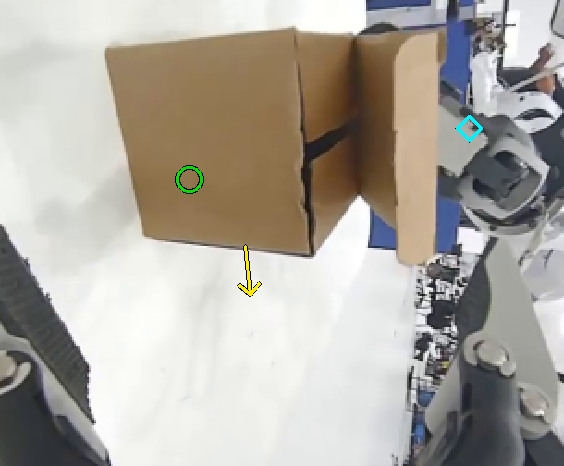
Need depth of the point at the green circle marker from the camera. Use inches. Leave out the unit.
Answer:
7
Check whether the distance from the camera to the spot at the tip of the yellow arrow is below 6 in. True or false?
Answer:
False
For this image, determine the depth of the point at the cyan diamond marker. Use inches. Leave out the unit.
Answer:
8
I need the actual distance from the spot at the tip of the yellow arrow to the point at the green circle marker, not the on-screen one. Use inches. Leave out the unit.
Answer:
6
